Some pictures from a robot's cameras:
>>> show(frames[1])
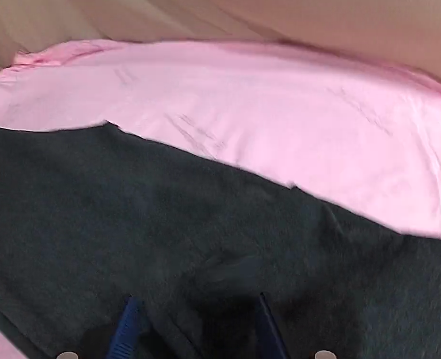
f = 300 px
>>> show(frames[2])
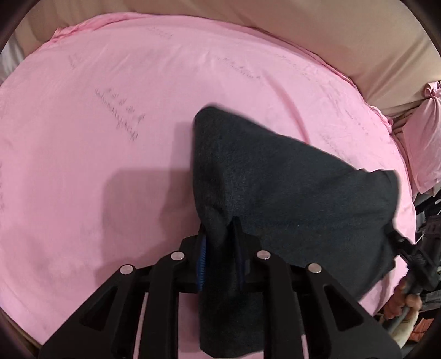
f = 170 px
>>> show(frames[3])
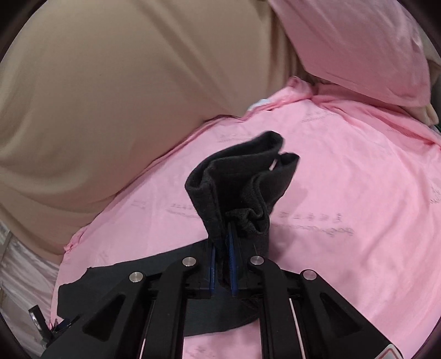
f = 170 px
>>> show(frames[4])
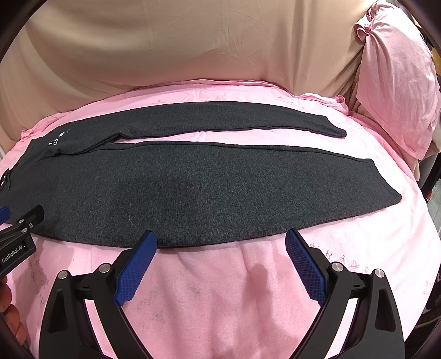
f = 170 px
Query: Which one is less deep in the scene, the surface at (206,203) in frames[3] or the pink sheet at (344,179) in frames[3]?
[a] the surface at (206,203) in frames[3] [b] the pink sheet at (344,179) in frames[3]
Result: [a]
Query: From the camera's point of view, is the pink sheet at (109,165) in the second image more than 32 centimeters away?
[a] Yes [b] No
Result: [b]
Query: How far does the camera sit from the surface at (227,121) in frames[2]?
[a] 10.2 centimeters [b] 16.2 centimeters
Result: [b]
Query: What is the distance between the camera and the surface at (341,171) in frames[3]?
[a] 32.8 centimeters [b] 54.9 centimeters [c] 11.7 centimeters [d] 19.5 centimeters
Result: [d]
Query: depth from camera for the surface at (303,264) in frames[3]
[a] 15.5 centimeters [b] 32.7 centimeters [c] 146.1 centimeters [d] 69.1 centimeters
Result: [a]
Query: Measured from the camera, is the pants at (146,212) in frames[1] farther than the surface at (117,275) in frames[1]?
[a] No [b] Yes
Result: [b]
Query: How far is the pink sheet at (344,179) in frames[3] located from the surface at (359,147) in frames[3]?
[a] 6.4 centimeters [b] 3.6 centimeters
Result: [a]
